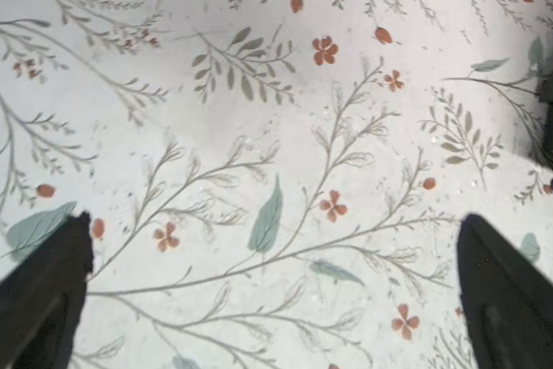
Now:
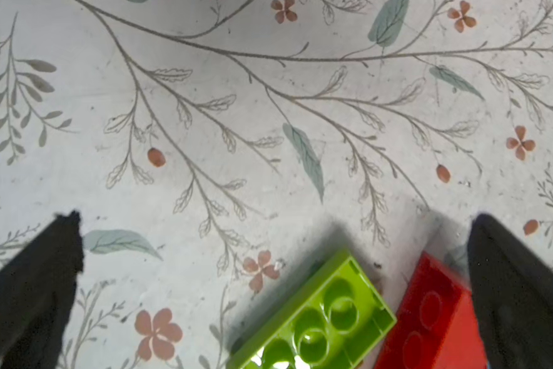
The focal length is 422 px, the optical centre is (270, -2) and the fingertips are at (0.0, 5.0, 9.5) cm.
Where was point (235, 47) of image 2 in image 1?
[121, 286]
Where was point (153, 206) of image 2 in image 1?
out of view
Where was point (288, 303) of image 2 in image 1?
out of view
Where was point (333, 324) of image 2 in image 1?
out of view
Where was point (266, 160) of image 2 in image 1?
out of view
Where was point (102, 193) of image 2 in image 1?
out of view
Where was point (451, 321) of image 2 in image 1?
out of view
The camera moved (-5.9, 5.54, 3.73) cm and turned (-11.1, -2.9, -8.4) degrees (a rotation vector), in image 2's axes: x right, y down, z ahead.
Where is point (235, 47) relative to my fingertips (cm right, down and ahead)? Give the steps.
In image 1: (121, 286)
Lens distortion: small, but non-square pixels can throw off triangulation
Estimated depth ≈ 18.4 cm
Right of the camera = (x - centre x) · depth / focal length = (235 - 270) · 18.4 / 422 = -1.5 cm
Down from the camera = (y - centre y) · depth / focal length = (47 - (-2)) · 18.4 / 422 = 2.1 cm
Offset = (right, down, depth) - fingertips = (-1.5, 2.1, 18.4) - (0.0, 5.0, 9.5) = (-1.5, -2.9, 8.9) cm
Would the fingertips close on that exact spot? no
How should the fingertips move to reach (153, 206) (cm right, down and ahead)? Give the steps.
In image 1: out of view, so can't triangulate
Estimated depth ≈ 17.2 cm
Right of the camera ≈ -4.8 cm
Down from the camera ≈ 7.9 cm
Offset = (right, down, depth) - fingertips = (-4.8, 7.9, 17.2) - (0.0, 5.0, 9.5) = (-4.8, 2.9, 7.7) cm
Would the fingertips close on that exact spot? no
